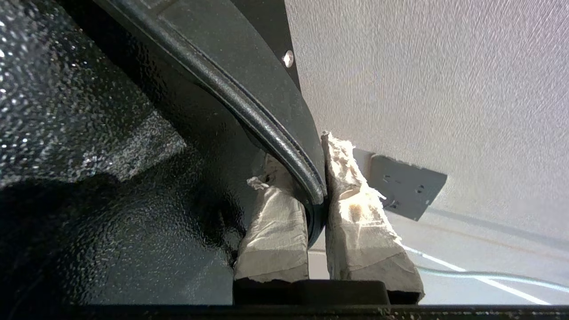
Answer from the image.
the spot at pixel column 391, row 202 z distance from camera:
17.9 inches.
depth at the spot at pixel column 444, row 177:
14.2 inches.
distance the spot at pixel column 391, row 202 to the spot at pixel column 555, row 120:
9.9 inches.
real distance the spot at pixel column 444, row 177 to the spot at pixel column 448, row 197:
2.1 inches.
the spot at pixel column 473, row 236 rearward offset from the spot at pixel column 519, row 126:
8.4 inches.
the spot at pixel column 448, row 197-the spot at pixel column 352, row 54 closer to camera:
The spot at pixel column 352, row 54.
